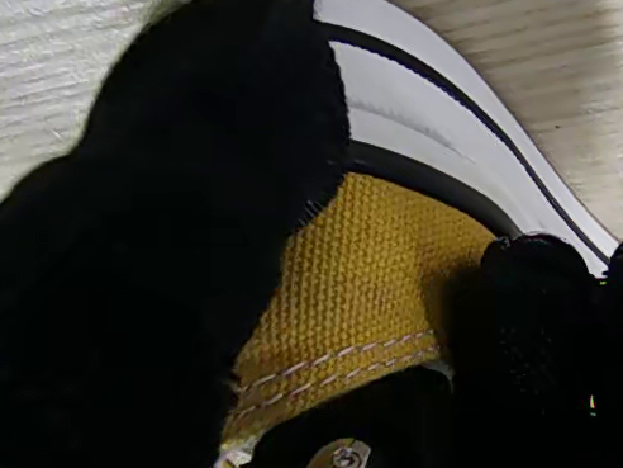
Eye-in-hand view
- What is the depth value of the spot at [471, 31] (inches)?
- 4 in
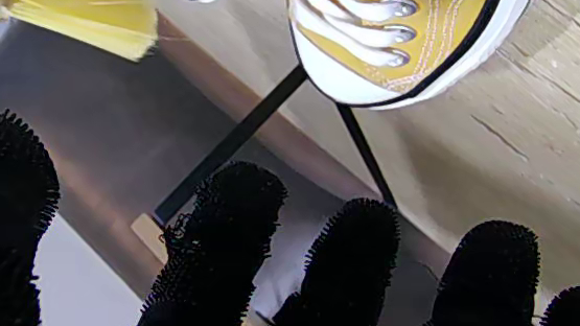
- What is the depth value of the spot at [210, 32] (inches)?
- 20 in
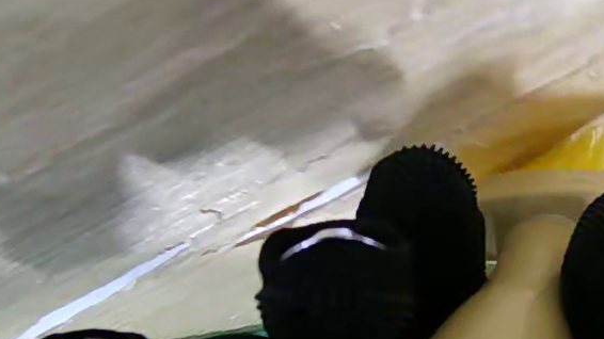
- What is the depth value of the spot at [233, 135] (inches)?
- 4 in
